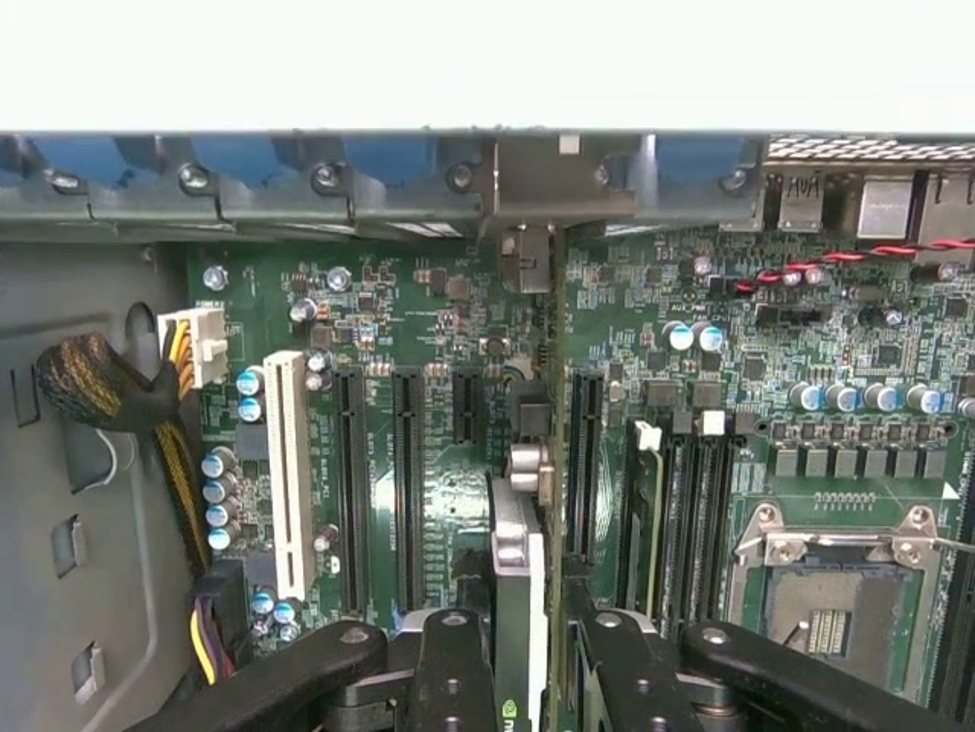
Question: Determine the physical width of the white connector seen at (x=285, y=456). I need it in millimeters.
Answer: 13 millimeters

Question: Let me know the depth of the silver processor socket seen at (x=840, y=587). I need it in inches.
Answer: 8.7 inches

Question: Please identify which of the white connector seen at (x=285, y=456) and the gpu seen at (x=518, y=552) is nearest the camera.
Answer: the gpu

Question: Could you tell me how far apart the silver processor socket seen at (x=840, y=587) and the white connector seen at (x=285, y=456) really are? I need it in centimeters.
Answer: 20.7 centimeters

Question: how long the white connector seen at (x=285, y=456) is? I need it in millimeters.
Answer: 88 millimeters

